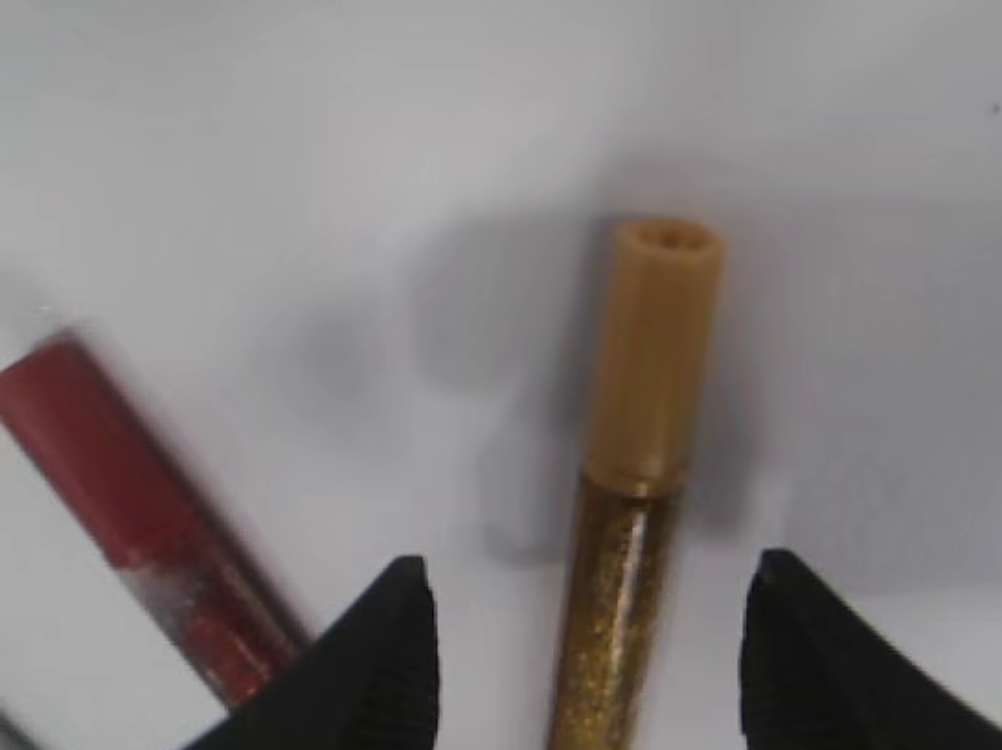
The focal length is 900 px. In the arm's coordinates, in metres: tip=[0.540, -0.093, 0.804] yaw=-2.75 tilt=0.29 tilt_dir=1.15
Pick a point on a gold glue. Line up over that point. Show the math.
Gold glue: pixel (635, 537)
Where the gripper would land: (585, 573)
Offset right in the image ≈ 0.006 m
Offset up in the image ≈ 0.007 m
Image right, in the arm's axes = (cos(yaw), sin(yaw)) = (cos(-2.75), sin(-2.75)) = (-0.924, -0.382)
Image up, in the arm's axes = (-sin(yaw), cos(yaw)) = (0.382, -0.924)
Move = offset right × image right + offset up × image up = 0.006 × (-0.924, -0.382) + 0.007 × (0.382, -0.924) = (-0.003, -0.009) m
New position = tip + move = (0.540, -0.093) + (-0.003, -0.009) = (0.537, -0.102) m
Distance to move = √((-0.003)² + (-0.009)²) = 0.009 m
Lined up to begin with (within 0.02 m)? 0.009 < 0.02, so yes
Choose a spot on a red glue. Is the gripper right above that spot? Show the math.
Red glue: pixel (148, 517)
Where the gripper would land: (585, 573)
Offset right in the image ≈ -0.065 m
Offset up in the image ≈ -0.002 m
Image right, in the arm's axes = (cos(yaw), sin(yaw)) = (cos(-2.75), sin(-2.75)) = (-0.924, -0.382)
Image up, in the arm's axes = (-sin(yaw), cos(yaw)) = (0.382, -0.924)
Move = offset right × image right + offset up × image up = -0.065 × (-0.924, -0.382) + (-0.002) × (0.382, -0.924) = (0.059, 0.027) m
New position = tip + move = (0.540, -0.093) + (0.059, 0.027) = (0.599, -0.066) m
Distance to move = √(0.059² + 0.027²) = 0.065 m
Lined up (within 0.02 m)? 0.065 ≥ 0.02, so no
